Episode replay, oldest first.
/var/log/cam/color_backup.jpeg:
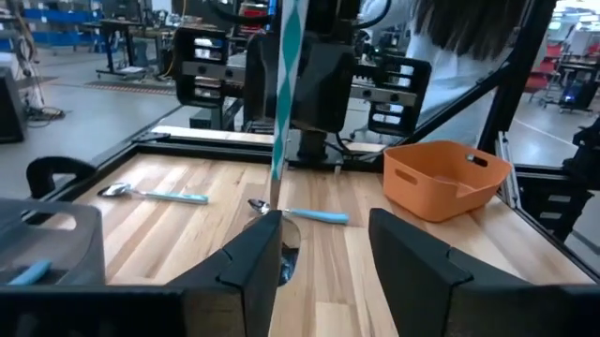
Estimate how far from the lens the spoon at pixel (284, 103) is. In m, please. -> around 0.148 meters
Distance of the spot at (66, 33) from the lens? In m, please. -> around 5.344 meters
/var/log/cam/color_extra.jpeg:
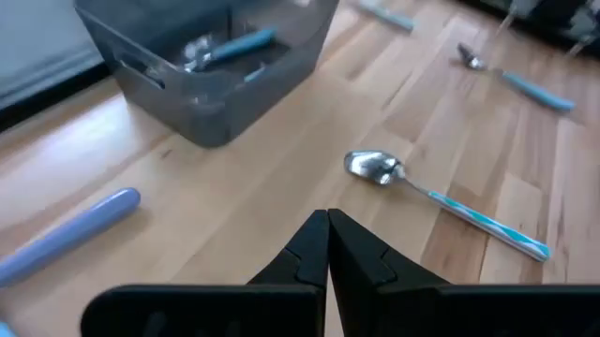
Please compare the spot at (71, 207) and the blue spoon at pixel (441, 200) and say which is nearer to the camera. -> the spot at (71, 207)
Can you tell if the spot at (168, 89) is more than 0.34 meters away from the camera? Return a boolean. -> false
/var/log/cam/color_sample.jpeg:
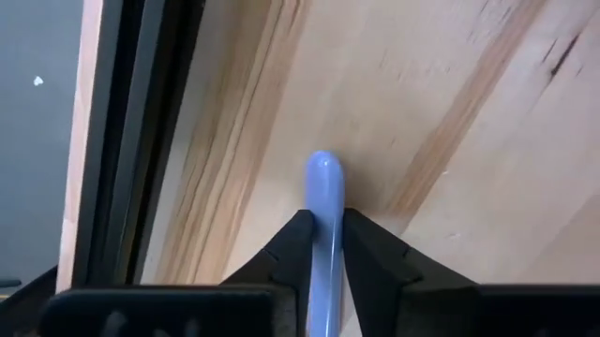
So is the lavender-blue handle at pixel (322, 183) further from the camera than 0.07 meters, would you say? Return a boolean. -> true
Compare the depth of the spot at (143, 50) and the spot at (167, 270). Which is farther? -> the spot at (167, 270)
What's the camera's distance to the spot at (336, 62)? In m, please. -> around 0.088 meters
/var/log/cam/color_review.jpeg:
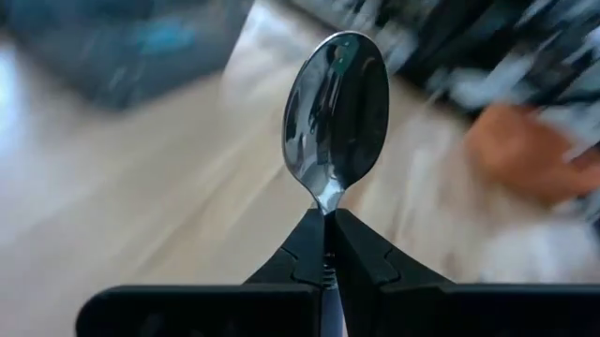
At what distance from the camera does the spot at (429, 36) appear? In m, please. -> around 0.567 meters
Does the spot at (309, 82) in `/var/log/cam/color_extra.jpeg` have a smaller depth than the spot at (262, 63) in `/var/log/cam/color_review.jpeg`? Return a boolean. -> true
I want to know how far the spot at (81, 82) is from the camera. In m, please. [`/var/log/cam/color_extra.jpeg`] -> around 0.269 meters
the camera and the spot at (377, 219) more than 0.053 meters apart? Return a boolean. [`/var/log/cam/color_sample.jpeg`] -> true
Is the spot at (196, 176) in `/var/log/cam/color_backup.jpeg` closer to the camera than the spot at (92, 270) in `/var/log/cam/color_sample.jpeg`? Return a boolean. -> false
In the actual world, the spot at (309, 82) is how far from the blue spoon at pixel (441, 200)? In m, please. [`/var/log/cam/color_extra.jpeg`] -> around 0.180 meters
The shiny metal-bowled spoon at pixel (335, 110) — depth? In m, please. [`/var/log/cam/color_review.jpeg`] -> around 0.105 meters
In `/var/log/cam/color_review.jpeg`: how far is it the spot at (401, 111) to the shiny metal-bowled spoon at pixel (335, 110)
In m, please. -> around 0.429 meters
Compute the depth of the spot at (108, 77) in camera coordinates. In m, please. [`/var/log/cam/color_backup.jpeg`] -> around 5.202 meters
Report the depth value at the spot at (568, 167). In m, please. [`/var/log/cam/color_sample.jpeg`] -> around 0.084 meters
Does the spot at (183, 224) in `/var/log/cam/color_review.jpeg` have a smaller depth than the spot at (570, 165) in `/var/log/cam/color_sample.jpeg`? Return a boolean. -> false
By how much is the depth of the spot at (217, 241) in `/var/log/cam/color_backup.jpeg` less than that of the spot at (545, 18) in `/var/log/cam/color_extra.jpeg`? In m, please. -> 0.078 meters
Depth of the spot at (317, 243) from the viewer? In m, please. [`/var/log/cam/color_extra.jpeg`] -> around 0.076 meters
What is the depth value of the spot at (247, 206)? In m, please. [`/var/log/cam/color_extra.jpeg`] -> around 0.229 meters
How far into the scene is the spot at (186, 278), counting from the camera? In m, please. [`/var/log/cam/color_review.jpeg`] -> around 0.191 meters
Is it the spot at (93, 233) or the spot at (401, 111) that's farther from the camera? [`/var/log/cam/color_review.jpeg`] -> the spot at (401, 111)
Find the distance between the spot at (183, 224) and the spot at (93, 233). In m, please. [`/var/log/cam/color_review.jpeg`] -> around 0.053 meters
